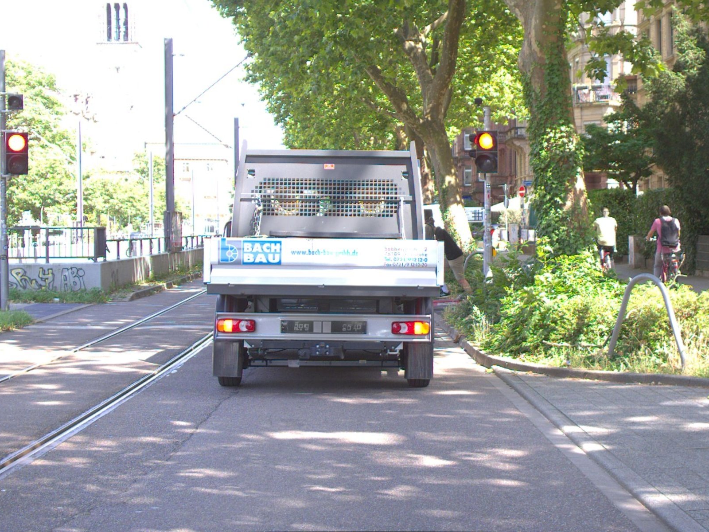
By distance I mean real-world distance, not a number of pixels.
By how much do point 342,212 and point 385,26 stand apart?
18686mm

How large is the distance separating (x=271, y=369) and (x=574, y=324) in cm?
344

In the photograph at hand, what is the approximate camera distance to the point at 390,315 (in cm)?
1435

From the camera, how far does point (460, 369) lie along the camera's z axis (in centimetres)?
1644

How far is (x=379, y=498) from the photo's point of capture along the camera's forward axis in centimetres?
864

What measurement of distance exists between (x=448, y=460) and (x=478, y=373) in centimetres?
605

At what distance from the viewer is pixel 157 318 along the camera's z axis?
25.4m

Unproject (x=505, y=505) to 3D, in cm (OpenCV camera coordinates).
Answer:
(84, 133, 850)

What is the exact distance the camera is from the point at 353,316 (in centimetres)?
1547

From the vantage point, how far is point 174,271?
4087 cm

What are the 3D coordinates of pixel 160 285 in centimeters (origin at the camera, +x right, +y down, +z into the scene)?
(-456, 46, 3574)

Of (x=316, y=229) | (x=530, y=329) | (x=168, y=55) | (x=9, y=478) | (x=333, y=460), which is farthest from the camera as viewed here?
(x=168, y=55)

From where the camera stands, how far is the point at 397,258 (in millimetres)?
13034

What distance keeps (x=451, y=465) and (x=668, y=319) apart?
220 inches

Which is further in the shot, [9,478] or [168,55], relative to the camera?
[168,55]

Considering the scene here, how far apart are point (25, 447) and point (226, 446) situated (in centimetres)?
139

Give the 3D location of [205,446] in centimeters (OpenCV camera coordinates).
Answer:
(-104, 125, 1064)

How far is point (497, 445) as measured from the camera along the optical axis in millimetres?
10758

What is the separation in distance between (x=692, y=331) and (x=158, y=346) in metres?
7.35

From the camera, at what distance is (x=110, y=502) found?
27.8 ft

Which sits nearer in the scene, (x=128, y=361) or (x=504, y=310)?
(x=128, y=361)

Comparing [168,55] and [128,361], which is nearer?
[128,361]

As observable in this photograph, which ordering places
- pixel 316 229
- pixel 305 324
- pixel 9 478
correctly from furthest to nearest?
pixel 316 229 → pixel 305 324 → pixel 9 478
